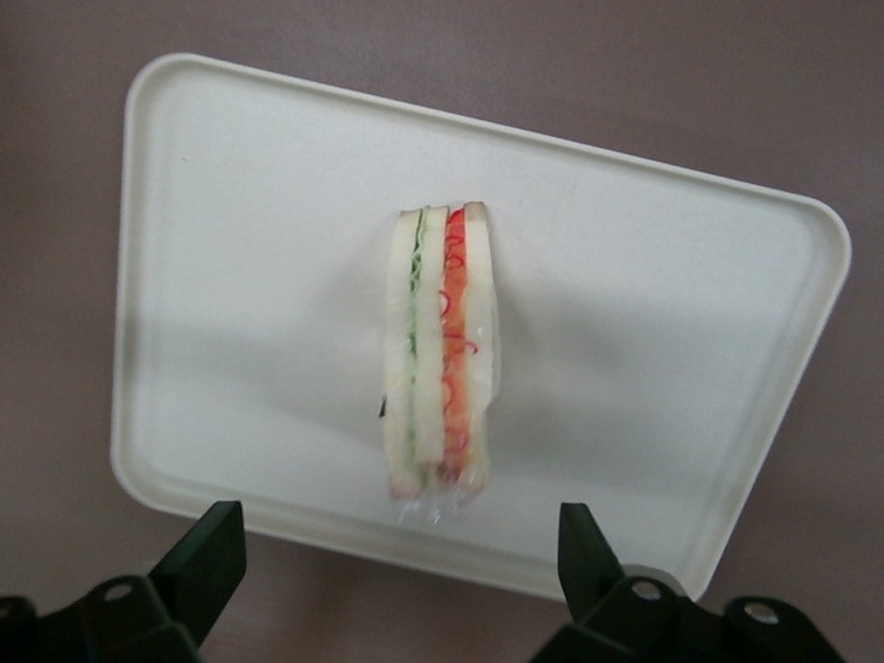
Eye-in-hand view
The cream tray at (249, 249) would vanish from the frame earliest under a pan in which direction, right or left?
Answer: right
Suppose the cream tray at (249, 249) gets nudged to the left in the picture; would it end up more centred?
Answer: no
